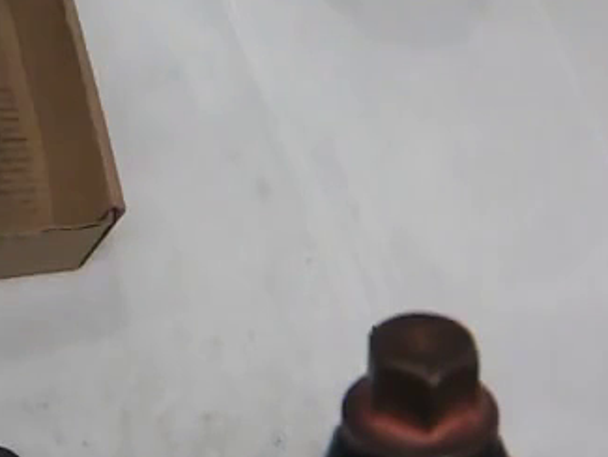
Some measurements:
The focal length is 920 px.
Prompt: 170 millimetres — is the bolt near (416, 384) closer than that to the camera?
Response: yes

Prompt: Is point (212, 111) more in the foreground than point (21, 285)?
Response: no

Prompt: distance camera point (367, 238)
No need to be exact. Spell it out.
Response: four hundred seventy-one millimetres

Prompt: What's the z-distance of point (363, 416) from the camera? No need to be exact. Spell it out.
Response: one hundred millimetres

